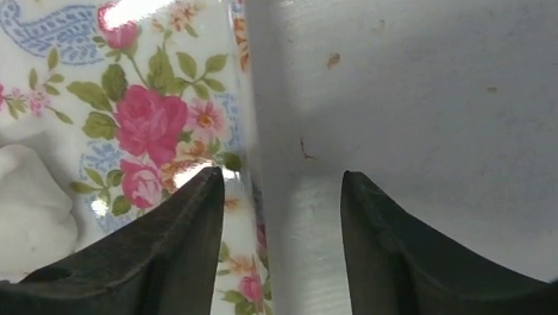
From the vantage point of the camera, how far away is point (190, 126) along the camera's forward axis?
15.5 centimetres

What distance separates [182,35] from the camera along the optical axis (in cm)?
14.5

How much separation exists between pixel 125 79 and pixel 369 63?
72 millimetres

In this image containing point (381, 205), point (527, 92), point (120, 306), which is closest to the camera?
point (120, 306)

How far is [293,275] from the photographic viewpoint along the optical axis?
173 millimetres

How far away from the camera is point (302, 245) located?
0.167 meters

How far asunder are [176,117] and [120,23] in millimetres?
31

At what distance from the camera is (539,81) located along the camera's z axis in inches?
5.15

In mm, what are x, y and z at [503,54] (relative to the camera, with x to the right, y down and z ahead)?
(58, -27, 130)

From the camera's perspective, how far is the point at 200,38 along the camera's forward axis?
0.473 feet

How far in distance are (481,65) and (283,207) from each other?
7.2cm

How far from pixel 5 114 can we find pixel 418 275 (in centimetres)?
14.5

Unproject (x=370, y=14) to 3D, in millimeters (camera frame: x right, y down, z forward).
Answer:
(24, -38, 133)

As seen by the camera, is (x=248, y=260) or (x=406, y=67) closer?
(x=406, y=67)

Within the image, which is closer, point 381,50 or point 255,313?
point 381,50

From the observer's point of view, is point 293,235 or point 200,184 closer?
point 200,184

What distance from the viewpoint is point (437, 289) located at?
0.206ft

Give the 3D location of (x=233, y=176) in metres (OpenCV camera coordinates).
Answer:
(-0.014, 0.006, 0.160)

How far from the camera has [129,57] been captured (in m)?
0.150

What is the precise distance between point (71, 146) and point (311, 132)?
7.7 centimetres

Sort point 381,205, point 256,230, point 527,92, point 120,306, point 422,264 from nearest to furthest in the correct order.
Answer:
1. point 120,306
2. point 422,264
3. point 381,205
4. point 527,92
5. point 256,230

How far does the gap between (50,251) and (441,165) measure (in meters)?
0.130

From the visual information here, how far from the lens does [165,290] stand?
7.9 centimetres
